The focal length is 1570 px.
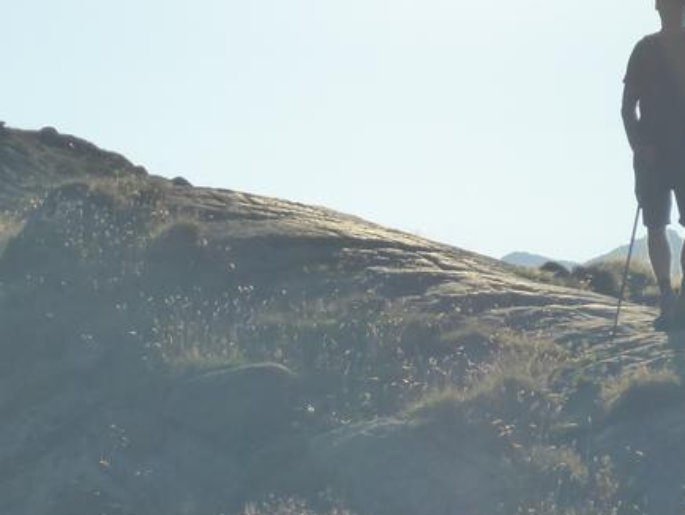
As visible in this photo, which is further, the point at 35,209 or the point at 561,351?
the point at 35,209

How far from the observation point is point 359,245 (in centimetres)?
1336

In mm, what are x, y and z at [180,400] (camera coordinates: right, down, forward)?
(-1012, 893, 9777)

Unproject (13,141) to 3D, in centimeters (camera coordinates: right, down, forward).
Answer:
(-668, -235, 3190)

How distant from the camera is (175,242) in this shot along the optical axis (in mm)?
12482

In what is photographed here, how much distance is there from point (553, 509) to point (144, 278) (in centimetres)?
478

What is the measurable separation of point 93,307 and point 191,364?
1.34 m

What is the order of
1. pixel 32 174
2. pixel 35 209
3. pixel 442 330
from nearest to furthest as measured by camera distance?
1. pixel 442 330
2. pixel 35 209
3. pixel 32 174

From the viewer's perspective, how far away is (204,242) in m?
12.6

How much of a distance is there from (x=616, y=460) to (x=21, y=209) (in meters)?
10.5

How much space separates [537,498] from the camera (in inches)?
321

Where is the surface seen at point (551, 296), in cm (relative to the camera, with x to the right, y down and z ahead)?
(161, 30, 1217)

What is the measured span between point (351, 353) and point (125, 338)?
155 centimetres

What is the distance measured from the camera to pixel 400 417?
30.0 ft

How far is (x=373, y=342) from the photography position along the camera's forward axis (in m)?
10.7

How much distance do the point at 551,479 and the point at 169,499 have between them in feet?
7.09

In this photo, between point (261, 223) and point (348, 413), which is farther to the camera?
point (261, 223)

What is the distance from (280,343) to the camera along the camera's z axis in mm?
10781

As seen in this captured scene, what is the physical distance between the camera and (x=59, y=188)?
1353cm

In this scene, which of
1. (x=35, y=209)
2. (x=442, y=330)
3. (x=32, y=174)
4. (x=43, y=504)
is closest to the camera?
(x=43, y=504)

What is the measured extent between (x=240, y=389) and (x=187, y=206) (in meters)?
4.30

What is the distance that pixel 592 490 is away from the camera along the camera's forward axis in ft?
27.1

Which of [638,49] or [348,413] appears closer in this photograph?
[348,413]
